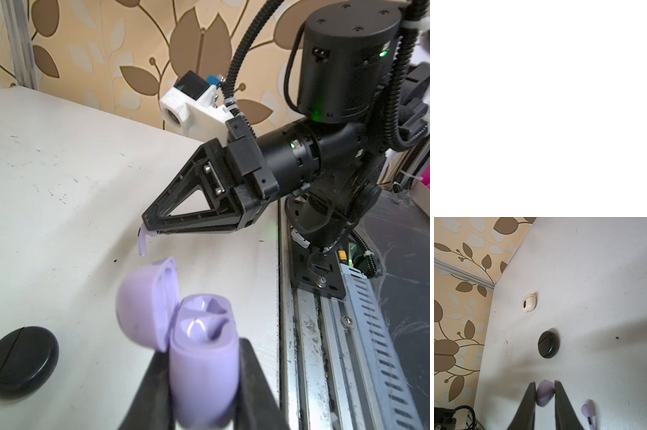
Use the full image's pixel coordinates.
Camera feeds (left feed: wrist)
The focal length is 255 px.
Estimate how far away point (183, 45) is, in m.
0.600
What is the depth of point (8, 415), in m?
0.184
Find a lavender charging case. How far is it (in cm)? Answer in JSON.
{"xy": [203, 379], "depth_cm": 6.6}
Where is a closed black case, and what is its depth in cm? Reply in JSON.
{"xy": [20, 362], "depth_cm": 19.3}
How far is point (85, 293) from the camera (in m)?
0.267
